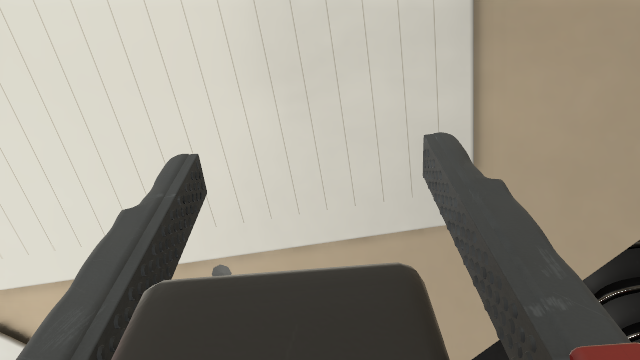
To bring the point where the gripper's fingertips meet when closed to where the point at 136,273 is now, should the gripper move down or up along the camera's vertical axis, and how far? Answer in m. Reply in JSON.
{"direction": "down", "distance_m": 0.028}

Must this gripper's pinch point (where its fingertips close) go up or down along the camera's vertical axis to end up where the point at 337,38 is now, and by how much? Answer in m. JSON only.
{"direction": "up", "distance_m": 0.060}

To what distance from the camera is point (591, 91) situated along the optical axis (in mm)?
235

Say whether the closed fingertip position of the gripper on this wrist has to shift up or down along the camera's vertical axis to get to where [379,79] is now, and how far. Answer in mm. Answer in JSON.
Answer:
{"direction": "up", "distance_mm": 43}

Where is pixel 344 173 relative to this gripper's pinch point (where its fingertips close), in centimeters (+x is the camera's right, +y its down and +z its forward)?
(1.6, 0.2, 7.8)

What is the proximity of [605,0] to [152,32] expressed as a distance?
21.2 centimetres

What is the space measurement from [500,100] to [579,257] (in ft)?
0.40

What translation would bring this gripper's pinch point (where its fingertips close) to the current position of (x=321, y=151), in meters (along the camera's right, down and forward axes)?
(0.004, -0.009, 0.071)

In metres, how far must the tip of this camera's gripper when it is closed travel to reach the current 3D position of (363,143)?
0.07

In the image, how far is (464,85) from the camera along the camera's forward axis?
0.739 ft

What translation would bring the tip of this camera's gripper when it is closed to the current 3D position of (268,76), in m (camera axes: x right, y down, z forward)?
(-0.022, -0.044, 0.052)

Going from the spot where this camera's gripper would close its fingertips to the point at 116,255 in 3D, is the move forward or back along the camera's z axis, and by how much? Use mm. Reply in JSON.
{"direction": "back", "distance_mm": 58}

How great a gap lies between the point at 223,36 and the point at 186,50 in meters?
0.02

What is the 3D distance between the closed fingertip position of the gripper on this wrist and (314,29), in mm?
77

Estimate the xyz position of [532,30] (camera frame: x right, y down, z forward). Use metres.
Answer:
(0.103, -0.072, 0.220)

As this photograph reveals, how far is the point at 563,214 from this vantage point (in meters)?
0.27

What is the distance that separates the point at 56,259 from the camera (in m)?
0.27

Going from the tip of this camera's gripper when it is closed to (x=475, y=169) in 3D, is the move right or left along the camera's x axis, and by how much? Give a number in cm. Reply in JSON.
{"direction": "right", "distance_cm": 4.9}

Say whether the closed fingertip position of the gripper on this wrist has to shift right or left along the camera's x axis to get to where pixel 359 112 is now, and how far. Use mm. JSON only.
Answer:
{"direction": "right", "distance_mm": 23}

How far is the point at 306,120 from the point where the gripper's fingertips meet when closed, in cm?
6.8
